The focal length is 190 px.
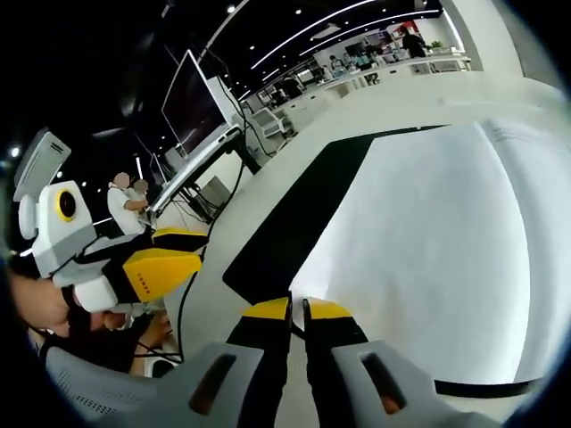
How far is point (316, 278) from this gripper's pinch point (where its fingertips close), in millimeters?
26

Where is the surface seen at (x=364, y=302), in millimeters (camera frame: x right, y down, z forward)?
(47, 56, 108)

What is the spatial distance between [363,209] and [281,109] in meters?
3.115

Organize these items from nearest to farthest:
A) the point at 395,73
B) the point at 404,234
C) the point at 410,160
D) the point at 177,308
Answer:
the point at 404,234, the point at 410,160, the point at 177,308, the point at 395,73

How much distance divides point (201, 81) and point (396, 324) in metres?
0.501

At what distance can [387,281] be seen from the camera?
109mm

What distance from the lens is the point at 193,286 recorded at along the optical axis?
0.810ft

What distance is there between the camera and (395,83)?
561 millimetres

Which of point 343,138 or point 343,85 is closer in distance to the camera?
point 343,138

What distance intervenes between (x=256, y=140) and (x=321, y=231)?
3.534 metres

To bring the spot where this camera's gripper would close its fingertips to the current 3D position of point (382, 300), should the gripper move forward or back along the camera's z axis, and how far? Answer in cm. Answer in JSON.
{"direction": "back", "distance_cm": 2.4}

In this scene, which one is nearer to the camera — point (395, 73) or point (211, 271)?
point (211, 271)

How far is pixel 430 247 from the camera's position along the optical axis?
104mm

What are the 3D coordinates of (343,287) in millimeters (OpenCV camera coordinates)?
(37, 51, 128)

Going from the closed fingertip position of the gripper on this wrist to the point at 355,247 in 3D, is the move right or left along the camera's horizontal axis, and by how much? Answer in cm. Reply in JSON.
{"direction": "right", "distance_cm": 4.7}

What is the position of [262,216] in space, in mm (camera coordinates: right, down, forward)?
(-46, -3, 284)

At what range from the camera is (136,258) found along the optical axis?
81mm

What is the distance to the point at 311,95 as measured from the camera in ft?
7.031

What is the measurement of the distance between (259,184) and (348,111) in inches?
14.93

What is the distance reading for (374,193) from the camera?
0.182 meters

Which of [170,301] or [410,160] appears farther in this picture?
[170,301]

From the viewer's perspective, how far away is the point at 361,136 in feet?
1.006

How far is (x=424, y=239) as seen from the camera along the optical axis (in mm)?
111

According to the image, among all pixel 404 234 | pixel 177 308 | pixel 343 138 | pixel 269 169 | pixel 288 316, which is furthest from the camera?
pixel 269 169

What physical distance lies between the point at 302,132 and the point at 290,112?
2.331 m

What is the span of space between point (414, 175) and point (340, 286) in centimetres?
13.5

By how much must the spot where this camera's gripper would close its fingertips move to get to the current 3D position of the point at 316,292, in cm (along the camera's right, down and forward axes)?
(1.3, -0.6, 0.5)
